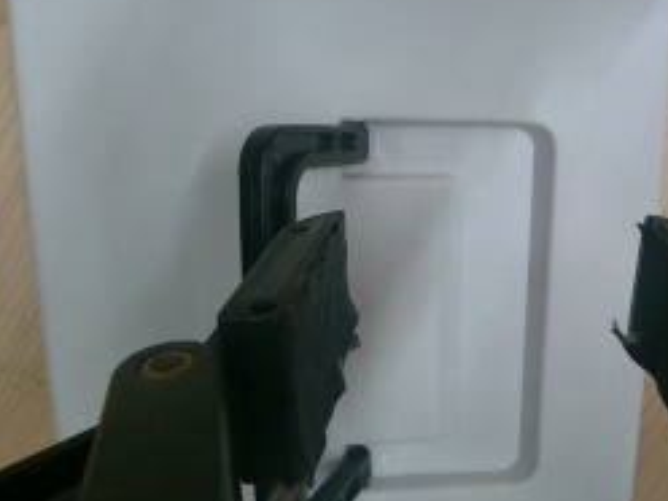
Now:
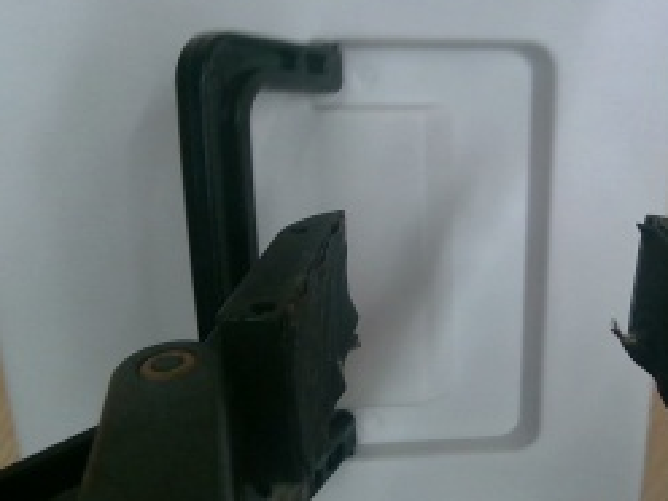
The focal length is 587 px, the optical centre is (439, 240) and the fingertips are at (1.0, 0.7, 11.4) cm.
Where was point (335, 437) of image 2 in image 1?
[352, 471]
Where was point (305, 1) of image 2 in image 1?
[341, 88]
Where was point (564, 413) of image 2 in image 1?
[559, 445]
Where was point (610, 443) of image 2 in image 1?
[601, 474]
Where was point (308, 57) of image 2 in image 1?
[342, 137]
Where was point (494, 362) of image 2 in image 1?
[497, 400]
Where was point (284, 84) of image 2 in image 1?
[323, 162]
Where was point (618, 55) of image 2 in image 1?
[609, 128]
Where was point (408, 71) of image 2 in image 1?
[426, 145]
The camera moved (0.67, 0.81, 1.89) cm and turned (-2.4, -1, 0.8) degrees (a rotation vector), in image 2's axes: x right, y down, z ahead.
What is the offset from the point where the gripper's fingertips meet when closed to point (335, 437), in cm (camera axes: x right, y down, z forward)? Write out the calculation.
Match in image 1: (352, 471)
Lens distortion: small
With the camera's turn undone = (352, 471) rotated by (2.4, 1, -0.8) degrees = (367, 444)
Parallax in x = 367 - 335 = 32 px
Pixels from centre = 367 - 439 = -72 px
Depth = (focal length · move right - pixels from centre · move ahead) / parallax = (587 · 0.67 - (-72) · 1.89) / 32 = (393.29 - (-136.08)) / 32 = 529.37 / 32 = 16.5 cm
Right of the camera = (x - centre x) · depth / focal length = (335 - 439) · 16.5 / 587 = -2.9 cm
Down from the camera = (y - centre y) · depth / focal length = (437 - 240) · 16.5 / 587 = 5.5 cm
Offset = (right, down, depth) - fingertips = (-2.9, 5.5, 16.5) - (1.0, 0.7, 11.4) = (-3.9, 4.8, 5.1) cm
Is that point where the fingertips would close? no
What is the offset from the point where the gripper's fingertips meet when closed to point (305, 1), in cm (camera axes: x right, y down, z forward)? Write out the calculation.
Match in image 1: (341, 88)
Lens distortion: small
With the camera's turn undone = (341, 88) rotated by (2.4, 1, -0.8) degrees = (348, 63)
Parallax in y = 63 - 1 = 62 px
Pixels from centre = 63 - 240 = -177 px
Depth = (focal length · move down - pixels from centre · move ahead) / parallax = (587 · 0.81 - (-177) · 1.89) / 62 = (475.47 - (-334.53)) / 62 = 810 / 62 = 13.1 cm
Right of the camera = (x - centre x) · depth / focal length = (305 - 439) · 13.1 / 587 = -3.0 cm
Down from the camera = (y - centre y) · depth / focal length = (1 - 240) · 13.1 / 587 = -5.3 cm
Offset = (right, down, depth) - fingertips = (-3.0, -5.3, 13.1) - (1.0, 0.7, 11.4) = (-4.0, -6.0, 1.7) cm
Is that point where the fingertips would close? no
